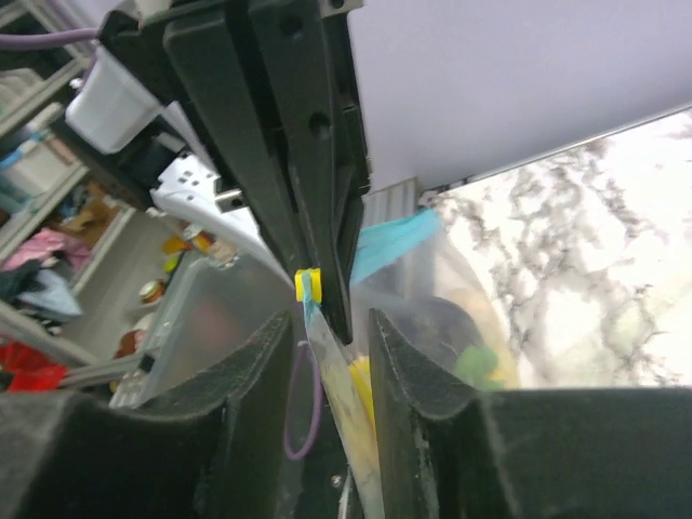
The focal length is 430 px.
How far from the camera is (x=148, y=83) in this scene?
28.4 centimetres

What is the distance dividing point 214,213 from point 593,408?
458 millimetres

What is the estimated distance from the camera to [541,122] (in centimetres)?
61.5

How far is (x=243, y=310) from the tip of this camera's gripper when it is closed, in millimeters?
612

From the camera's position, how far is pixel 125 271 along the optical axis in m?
2.504

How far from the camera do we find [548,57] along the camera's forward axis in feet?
1.805

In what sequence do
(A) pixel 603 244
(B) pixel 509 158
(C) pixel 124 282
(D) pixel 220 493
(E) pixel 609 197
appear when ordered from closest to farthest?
(D) pixel 220 493, (A) pixel 603 244, (E) pixel 609 197, (B) pixel 509 158, (C) pixel 124 282

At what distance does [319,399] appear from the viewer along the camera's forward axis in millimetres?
511

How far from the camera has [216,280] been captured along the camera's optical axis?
33.41 inches

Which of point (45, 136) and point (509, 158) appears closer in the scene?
point (509, 158)

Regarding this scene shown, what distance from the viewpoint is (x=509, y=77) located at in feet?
1.888

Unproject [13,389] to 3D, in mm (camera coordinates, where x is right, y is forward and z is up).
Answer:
(-656, 821, -251)

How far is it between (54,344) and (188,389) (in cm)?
209.2

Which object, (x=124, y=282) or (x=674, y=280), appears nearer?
(x=674, y=280)

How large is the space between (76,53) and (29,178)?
75.4 centimetres

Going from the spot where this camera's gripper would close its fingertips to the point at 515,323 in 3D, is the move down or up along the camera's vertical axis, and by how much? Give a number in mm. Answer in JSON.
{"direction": "down", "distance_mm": 47}

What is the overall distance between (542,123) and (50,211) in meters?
2.081

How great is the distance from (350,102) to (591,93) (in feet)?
1.779

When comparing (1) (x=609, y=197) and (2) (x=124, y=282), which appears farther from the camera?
(2) (x=124, y=282)

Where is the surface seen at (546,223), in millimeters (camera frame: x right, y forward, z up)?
(243, 519, 47)

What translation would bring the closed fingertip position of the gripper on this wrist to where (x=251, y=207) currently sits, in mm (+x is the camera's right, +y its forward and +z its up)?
(-30, 10, 40)

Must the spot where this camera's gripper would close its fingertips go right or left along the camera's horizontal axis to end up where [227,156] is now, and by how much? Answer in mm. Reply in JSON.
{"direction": "left", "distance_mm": 37}

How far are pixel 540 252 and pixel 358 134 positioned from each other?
1.254ft

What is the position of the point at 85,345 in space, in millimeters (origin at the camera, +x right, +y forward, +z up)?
(-1321, 2112, -420)

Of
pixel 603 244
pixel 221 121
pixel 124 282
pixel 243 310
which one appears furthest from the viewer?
pixel 124 282

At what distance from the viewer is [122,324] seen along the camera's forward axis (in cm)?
236.6

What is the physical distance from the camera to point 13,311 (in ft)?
5.408
